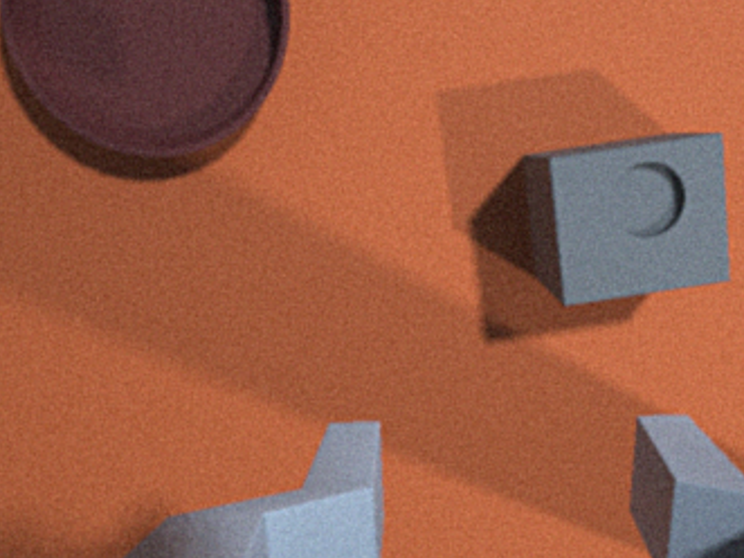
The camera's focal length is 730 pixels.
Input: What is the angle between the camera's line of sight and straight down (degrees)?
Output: 11
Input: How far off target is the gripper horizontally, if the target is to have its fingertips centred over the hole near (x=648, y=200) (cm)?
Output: 9
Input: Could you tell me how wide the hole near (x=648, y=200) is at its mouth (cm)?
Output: 3
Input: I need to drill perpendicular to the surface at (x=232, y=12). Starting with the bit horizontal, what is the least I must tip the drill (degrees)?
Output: 90
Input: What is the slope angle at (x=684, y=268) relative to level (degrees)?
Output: 0
